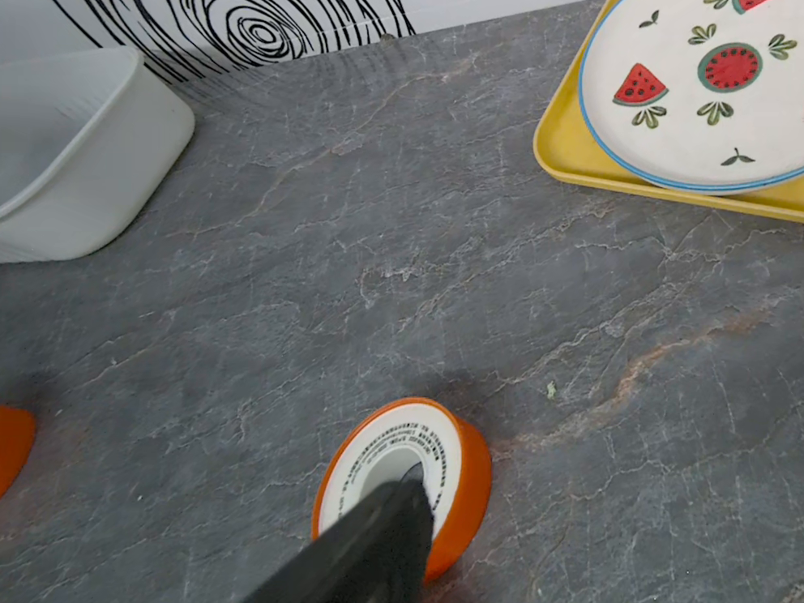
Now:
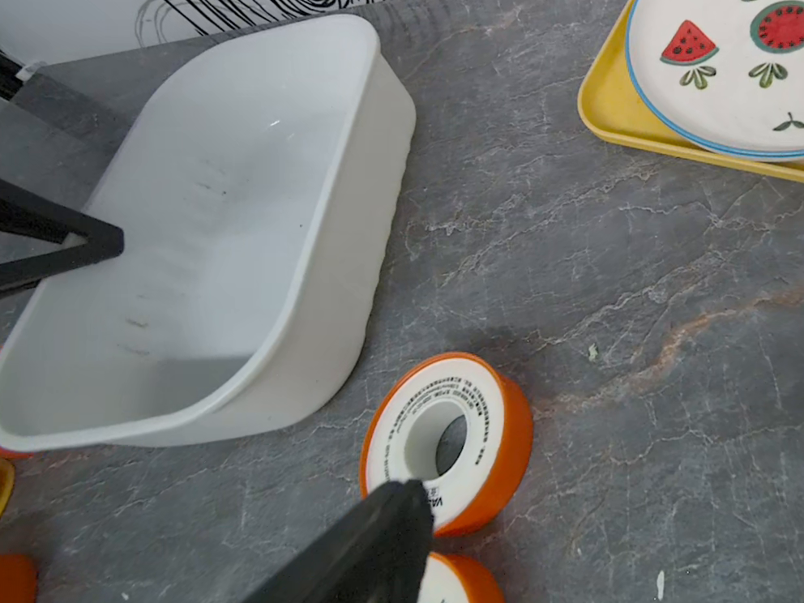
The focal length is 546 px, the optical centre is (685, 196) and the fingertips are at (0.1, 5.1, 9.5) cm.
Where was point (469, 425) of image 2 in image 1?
[426, 470]
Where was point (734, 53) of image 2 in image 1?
[683, 93]
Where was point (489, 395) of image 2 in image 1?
[446, 439]
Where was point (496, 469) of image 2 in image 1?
[454, 514]
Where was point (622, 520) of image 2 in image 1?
[582, 557]
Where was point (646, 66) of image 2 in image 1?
[599, 108]
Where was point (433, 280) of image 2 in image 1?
[389, 326]
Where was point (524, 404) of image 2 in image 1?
[483, 446]
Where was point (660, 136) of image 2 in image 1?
[614, 174]
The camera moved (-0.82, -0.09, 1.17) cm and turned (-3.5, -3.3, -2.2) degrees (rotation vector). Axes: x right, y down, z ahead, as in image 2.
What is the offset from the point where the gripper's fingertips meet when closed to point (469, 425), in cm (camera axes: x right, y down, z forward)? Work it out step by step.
Match in image 1: (426, 470)
Lens distortion: small, but non-square pixels can throw off triangulation
Depth ≈ 24.1 cm
Right of the camera ≈ -9.5 cm
Down from the camera ≈ 9.4 cm
From the fingertips = (right, down, depth) − fingertips = (-9.5, 9.4, 24.1) − (0.1, 5.1, 9.5) = (-9.6, 4.3, 14.6) cm
Is that point where the fingertips would close? no
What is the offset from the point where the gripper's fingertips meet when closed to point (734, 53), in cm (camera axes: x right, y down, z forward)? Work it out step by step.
Match in image 1: (683, 93)
Lens distortion: small
With the camera's turn undone = (683, 93) rotated by (3.5, 3.3, 2.2) degrees = (719, 58)
Parallax in x = 719 − 734 = -15 px
Pixels from centre = 719 − 685 = 34 px
Depth = (focal length × move right − pixels from centre × move ahead) ÷ parallax = (546 × (-0.82) − 34 × 1.17) ÷ (-15) = (-447.72 − 39.78) ÷ (-15) = -487.5 ÷ (-15) = 32.5 cm
Right of the camera ≈ 3.0 cm
Down from the camera ≈ -7.9 cm
From the fingertips = (right, down, depth) − fingertips = (3.0, -7.9, 32.5) − (0.1, 5.1, 9.5) = (2.9, -13.0, 23.0) cm
Is that point where the fingertips would close? no
